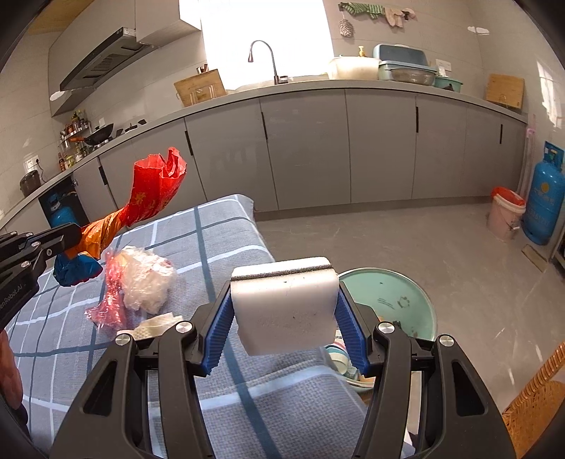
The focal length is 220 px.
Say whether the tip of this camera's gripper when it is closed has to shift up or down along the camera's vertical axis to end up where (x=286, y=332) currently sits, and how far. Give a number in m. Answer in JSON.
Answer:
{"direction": "down", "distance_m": 0.018}

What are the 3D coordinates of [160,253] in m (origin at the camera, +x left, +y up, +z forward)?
(0.224, -0.039, 0.352)

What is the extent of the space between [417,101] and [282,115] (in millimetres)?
743

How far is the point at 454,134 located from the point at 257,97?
45.41 inches

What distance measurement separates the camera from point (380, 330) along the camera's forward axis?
0.230ft

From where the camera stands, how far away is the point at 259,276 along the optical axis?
11.1cm

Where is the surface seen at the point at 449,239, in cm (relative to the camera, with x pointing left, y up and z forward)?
(-90.5, -4.1, 93.6)

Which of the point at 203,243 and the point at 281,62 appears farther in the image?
the point at 281,62

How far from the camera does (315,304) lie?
10.5 cm

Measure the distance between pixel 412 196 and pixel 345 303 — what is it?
134.9 centimetres

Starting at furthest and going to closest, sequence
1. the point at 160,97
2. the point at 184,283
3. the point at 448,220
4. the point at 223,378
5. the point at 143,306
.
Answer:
the point at 160,97
the point at 448,220
the point at 184,283
the point at 143,306
the point at 223,378

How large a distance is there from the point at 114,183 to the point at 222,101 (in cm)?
100.8

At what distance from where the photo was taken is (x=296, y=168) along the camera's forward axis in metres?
1.134

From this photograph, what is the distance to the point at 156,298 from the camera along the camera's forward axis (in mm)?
232

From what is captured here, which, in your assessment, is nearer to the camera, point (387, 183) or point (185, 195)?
point (387, 183)

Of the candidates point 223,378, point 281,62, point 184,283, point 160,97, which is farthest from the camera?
point 160,97

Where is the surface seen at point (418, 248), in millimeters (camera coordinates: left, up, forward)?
(-675, -84, 940)

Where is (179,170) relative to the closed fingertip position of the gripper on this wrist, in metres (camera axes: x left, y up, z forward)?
(0.082, 0.084, 0.023)

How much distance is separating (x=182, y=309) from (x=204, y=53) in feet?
5.902

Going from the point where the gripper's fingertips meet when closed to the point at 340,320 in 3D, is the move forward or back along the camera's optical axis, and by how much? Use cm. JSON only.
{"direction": "back", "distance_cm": 3.1}

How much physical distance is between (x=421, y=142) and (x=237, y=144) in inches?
40.36

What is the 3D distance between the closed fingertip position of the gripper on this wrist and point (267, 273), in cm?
2.4

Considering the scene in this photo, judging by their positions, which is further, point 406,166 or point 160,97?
point 160,97

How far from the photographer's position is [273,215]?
1316mm

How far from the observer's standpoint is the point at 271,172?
1.155m

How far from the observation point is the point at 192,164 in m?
1.140

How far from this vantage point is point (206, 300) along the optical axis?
0.824 feet
